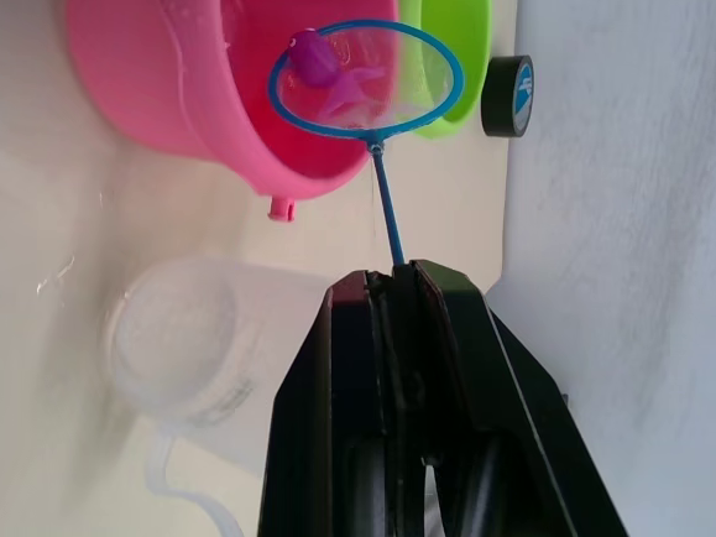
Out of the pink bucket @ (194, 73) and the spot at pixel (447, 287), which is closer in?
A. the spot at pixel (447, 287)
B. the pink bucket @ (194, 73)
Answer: A. the spot at pixel (447, 287)
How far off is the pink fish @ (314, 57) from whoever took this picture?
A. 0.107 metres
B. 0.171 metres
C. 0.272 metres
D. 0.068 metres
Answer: B. 0.171 metres
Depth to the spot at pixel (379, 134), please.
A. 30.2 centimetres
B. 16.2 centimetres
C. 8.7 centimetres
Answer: B. 16.2 centimetres
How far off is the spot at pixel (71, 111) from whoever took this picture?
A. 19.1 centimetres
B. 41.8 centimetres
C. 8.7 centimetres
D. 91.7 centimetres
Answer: A. 19.1 centimetres
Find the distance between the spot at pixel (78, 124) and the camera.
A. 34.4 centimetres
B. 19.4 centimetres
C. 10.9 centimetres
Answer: B. 19.4 centimetres
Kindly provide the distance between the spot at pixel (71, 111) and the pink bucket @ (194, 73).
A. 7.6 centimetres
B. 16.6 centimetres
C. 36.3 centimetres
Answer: A. 7.6 centimetres
